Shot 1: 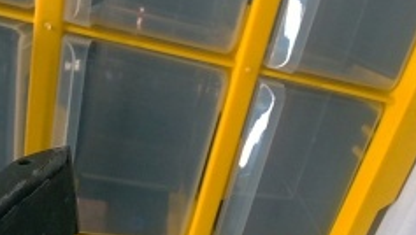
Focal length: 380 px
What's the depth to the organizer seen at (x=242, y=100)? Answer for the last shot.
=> Approx. 199 millimeters
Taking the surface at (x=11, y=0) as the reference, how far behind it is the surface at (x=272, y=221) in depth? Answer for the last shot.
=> Approx. 66 millimeters
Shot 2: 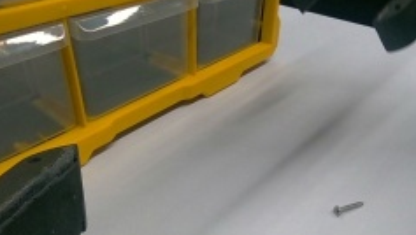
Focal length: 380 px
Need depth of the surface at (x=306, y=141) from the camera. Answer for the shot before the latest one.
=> Approx. 221 millimeters
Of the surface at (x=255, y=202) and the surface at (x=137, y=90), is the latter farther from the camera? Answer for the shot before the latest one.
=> Nope
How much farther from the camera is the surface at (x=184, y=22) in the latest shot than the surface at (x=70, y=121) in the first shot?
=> 151 millimeters
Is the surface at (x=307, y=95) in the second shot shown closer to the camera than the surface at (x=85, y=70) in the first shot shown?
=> Nope
